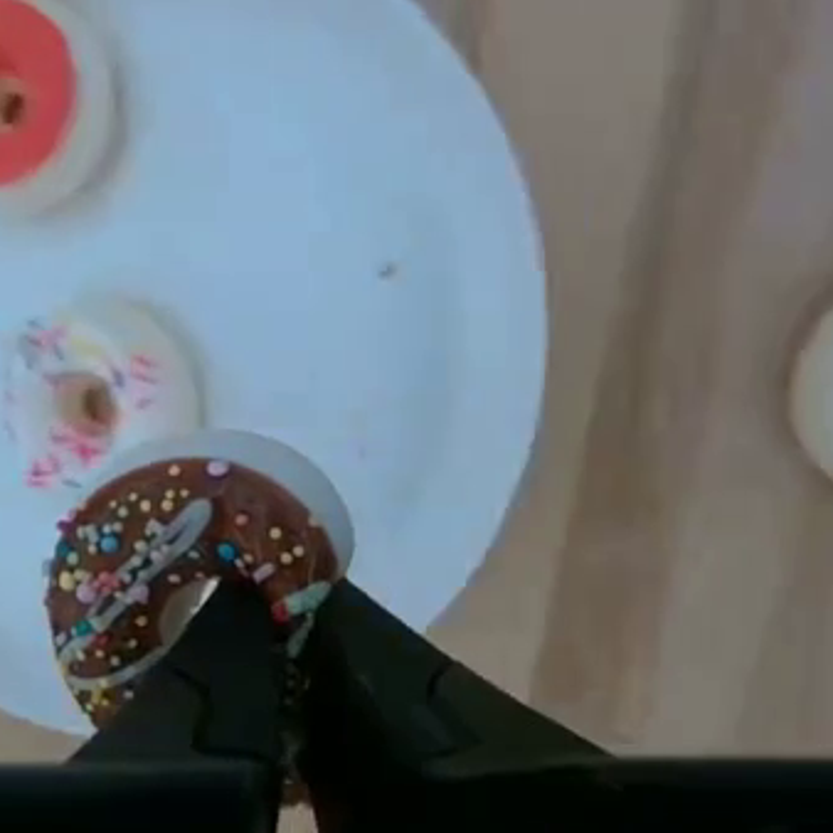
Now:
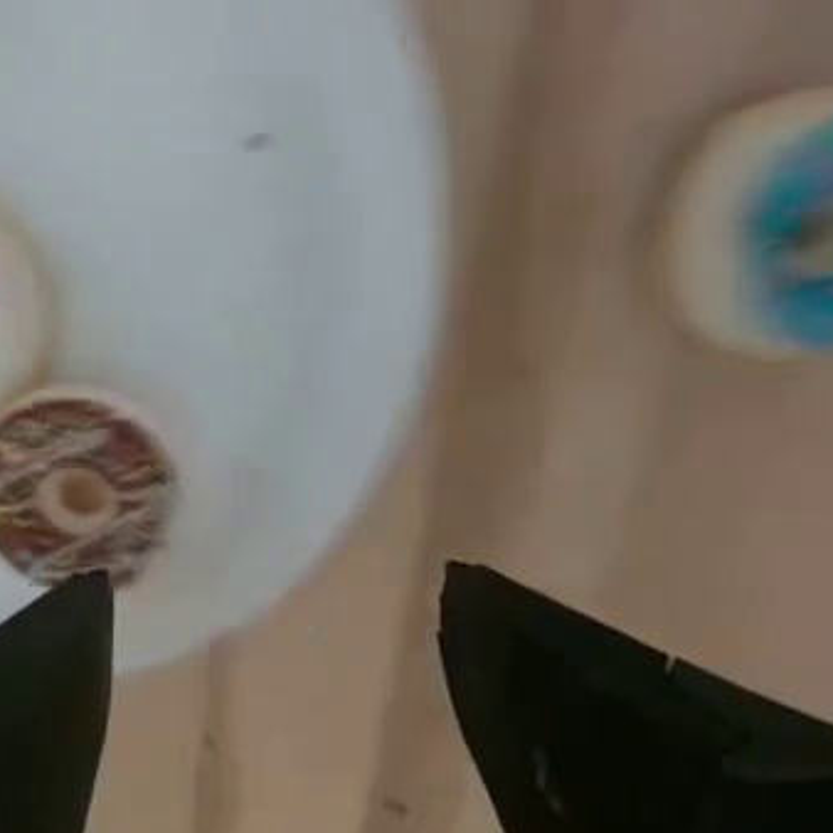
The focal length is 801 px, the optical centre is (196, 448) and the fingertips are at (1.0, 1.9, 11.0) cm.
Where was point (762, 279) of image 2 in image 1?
out of view
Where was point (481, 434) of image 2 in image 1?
[608, 559]
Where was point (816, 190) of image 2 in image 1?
out of view
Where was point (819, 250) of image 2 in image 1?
out of view
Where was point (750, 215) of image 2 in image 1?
out of view
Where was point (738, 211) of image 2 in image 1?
out of view
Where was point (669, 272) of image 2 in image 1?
[798, 419]
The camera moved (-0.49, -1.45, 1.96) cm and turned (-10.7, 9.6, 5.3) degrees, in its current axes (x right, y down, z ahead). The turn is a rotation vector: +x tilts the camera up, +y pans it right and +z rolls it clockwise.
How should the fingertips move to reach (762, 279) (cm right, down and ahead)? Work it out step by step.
Match in image 1: out of view, so can't triangulate
Depth ≈ 16.1 cm
Right of the camera ≈ 11.6 cm
Down from the camera ≈ -3.4 cm
Offset = (right, down, depth) − fingertips = (11.6, -3.4, 16.1) − (1.0, 1.9, 11.0) = (10.6, -5.3, 5.1) cm
Is that point where the fingertips would close? no
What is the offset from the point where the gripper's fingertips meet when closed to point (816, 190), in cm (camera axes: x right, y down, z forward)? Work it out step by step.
Match in image 1: out of view, so can't triangulate
Depth ≈ 15.4 cm
Right of the camera ≈ 12.1 cm
Down from the camera ≈ -5.0 cm
Offset = (right, down, depth) − fingertips = (12.1, -5.0, 15.4) − (1.0, 1.9, 11.0) = (11.1, -6.9, 4.4) cm
Is that point where the fingertips would close? no
